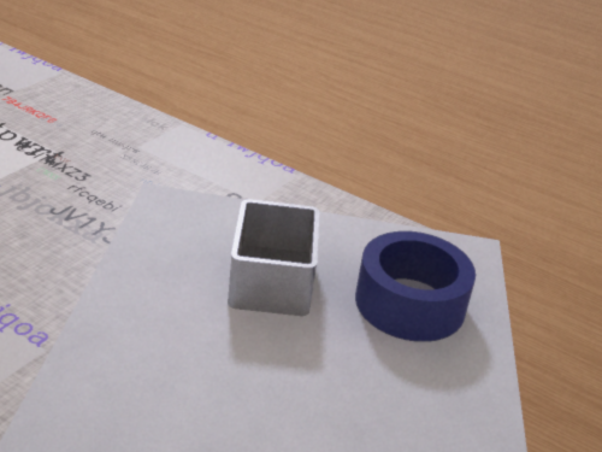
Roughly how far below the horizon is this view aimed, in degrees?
34°
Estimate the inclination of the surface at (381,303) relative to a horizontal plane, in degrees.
90°
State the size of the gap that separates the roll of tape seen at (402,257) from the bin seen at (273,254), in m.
0.043 meters
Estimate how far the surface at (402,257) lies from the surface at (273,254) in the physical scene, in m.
0.129 meters
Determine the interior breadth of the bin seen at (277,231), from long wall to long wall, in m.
0.068 meters
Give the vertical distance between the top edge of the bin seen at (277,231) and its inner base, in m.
0.053 meters
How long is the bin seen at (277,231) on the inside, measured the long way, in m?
0.090 meters
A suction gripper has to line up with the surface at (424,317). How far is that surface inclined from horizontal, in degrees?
90°
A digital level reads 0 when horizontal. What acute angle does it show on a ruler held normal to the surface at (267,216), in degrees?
0°
